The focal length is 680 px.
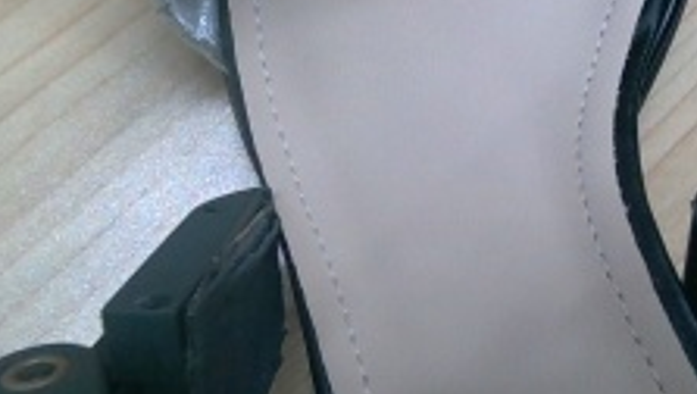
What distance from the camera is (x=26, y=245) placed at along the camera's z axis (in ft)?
0.40

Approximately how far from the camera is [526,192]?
8.5 cm

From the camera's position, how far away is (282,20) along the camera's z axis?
10.1 centimetres

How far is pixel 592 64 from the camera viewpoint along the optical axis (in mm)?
90

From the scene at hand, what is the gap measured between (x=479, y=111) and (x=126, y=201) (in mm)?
67

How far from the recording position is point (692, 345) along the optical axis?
0.237ft

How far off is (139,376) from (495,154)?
0.05 meters

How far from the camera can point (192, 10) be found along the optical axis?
0.334 ft

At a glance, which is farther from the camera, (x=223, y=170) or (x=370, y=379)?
(x=223, y=170)

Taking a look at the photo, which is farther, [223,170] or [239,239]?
[223,170]

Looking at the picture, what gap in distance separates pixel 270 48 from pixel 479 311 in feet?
0.16

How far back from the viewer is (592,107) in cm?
8.8

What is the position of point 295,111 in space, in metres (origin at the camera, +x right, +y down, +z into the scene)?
(-0.007, -0.012, 0.098)

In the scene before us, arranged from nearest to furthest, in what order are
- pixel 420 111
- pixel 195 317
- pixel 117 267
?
pixel 195 317 → pixel 420 111 → pixel 117 267

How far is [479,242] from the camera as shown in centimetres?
8.4

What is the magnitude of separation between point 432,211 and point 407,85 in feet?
0.06

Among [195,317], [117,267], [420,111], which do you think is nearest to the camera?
[195,317]

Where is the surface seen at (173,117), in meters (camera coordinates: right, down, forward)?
(-0.031, -0.014, 0.129)

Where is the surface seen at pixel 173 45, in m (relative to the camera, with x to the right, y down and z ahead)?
(-0.032, -0.028, 0.132)

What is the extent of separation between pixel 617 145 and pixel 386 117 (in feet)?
0.10

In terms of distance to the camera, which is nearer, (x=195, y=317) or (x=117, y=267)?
(x=195, y=317)

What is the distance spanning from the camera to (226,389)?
7.9 cm

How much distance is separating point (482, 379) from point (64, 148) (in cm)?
8.7
